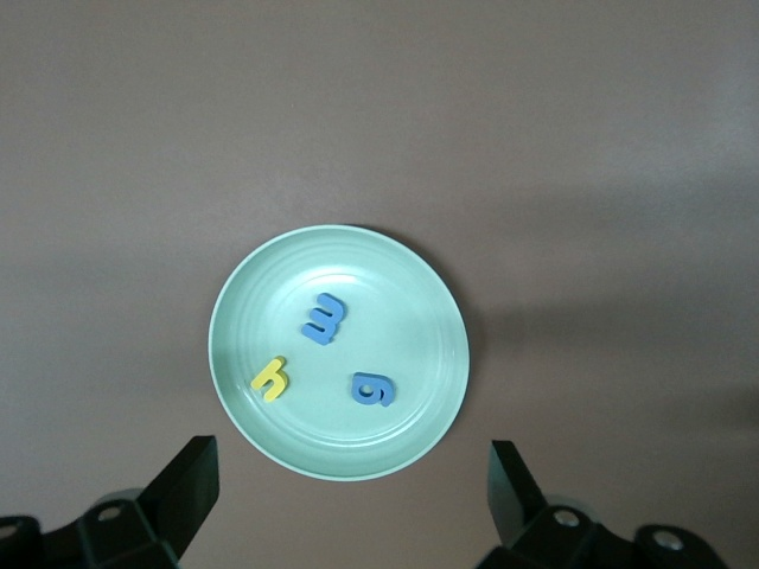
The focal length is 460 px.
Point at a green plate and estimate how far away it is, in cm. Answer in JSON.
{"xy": [401, 332], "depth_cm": 35.6}
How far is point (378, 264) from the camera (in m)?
0.346
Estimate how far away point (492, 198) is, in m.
0.337
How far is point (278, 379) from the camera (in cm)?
36.9
